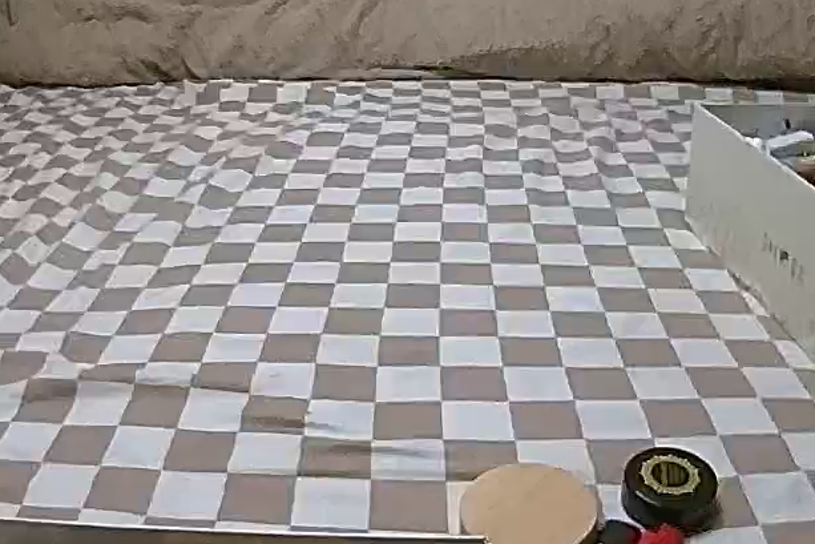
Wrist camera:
### Suppose the black puck and the wooden lid swapped spots. In the image, which side of the wooden lid would the black puck then be on: left or right?
Left

### Scanning the picture left to right like English text, which would you reach first, the black puck or the wooden lid?
The wooden lid

